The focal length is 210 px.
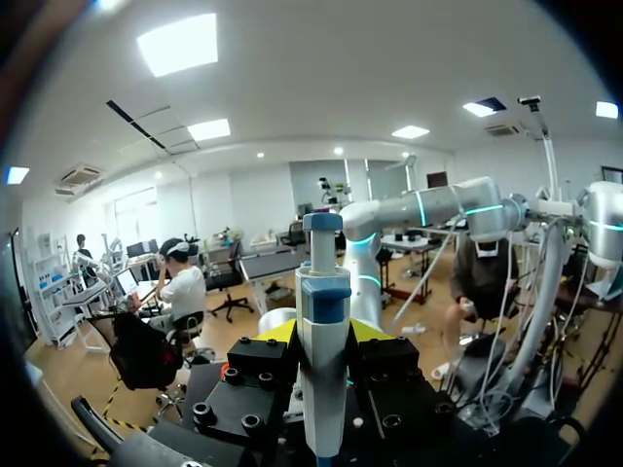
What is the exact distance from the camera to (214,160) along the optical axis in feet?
11.732

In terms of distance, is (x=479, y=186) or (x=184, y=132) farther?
(x=184, y=132)

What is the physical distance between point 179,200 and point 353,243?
521.6 centimetres

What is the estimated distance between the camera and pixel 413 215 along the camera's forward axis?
0.526 meters

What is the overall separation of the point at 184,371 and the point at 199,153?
3327mm

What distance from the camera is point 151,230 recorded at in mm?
3992

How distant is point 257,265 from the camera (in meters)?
2.061

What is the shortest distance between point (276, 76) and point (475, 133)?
4.272 m

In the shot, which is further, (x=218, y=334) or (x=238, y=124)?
(x=238, y=124)

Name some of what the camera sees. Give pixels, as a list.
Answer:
- pipette (324, 291)

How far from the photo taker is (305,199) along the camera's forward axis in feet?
18.004

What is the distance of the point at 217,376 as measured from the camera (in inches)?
21.59

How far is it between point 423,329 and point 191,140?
401.6cm

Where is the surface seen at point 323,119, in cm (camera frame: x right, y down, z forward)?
(3.7, -198.8, 288.1)

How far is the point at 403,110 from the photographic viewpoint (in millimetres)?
2560

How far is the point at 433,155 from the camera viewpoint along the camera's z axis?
515.8cm

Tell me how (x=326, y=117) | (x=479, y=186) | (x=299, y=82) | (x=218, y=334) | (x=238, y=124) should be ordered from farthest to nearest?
(x=326, y=117)
(x=238, y=124)
(x=218, y=334)
(x=299, y=82)
(x=479, y=186)

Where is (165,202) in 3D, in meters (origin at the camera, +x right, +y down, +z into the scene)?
(-3.903, -1.022, 4.051)
